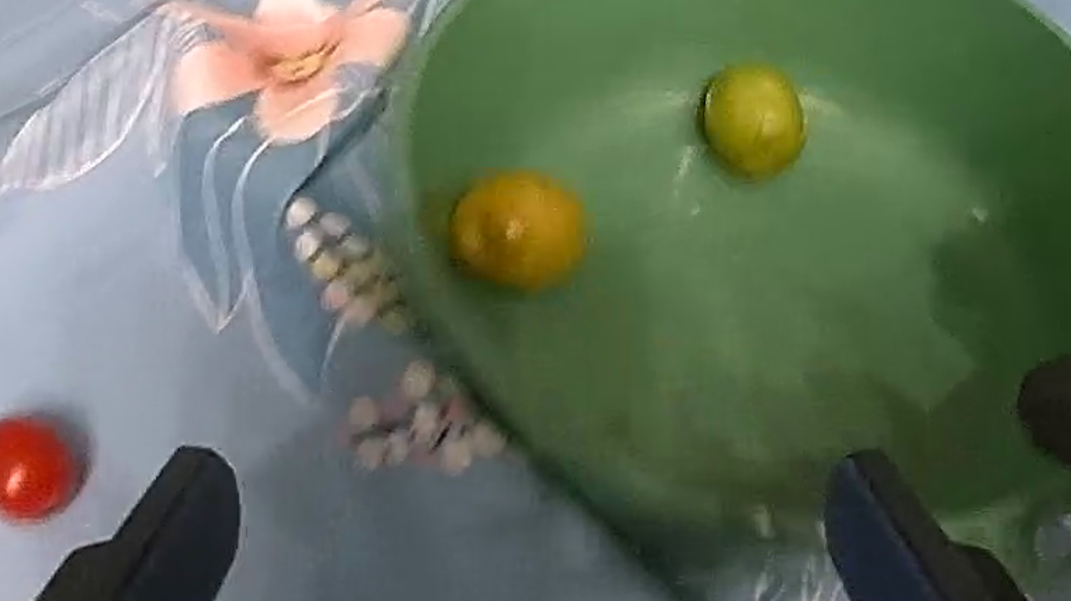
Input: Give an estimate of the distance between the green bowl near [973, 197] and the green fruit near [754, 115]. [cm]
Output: 8.2 centimeters.
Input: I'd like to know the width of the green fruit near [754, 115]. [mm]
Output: 33 millimeters.
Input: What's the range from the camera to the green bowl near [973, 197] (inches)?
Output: 10.4 inches.
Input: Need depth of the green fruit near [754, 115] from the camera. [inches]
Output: 10.4 inches.
